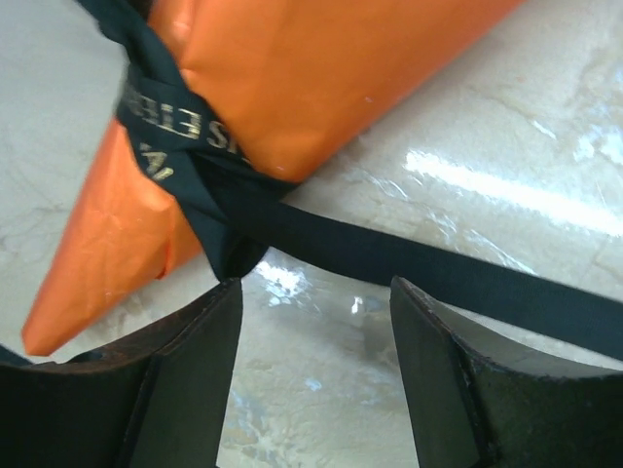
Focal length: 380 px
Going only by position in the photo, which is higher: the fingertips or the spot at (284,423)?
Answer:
The fingertips
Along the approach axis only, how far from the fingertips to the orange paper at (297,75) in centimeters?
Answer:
Roughly 5.2 centimetres
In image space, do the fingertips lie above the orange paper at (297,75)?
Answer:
Nope
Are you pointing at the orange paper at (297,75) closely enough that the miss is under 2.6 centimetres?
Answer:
Nope
